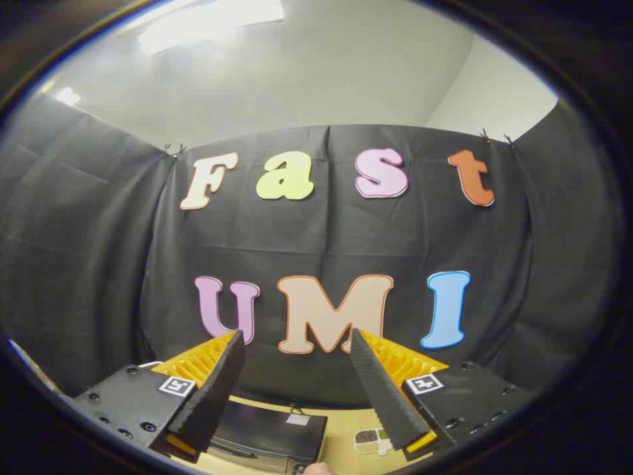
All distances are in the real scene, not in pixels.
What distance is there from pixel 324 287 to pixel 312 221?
0.262m

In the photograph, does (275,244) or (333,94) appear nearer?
(275,244)

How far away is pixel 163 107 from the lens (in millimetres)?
1307

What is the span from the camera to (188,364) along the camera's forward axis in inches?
3.08

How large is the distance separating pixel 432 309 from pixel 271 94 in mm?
2114

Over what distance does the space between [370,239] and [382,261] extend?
93 mm

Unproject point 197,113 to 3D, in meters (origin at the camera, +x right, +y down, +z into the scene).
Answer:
(-1.085, -1.362, 1.481)

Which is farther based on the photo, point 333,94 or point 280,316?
point 333,94

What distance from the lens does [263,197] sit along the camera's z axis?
2.696 ft

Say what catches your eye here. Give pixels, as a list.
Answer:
- small card (372, 440)
- dark oven (268, 429)
- table (346, 421)
- cloth wall (73, 250)

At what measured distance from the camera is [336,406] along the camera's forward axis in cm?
55.6

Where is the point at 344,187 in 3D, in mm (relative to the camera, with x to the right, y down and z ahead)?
(105, -215, 779)

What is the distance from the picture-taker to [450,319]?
58.0 centimetres

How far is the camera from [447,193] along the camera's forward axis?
0.707 metres

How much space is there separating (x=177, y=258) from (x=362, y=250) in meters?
0.773

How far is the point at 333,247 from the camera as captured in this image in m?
0.713

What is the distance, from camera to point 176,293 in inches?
30.05

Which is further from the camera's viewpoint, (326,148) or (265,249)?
(326,148)
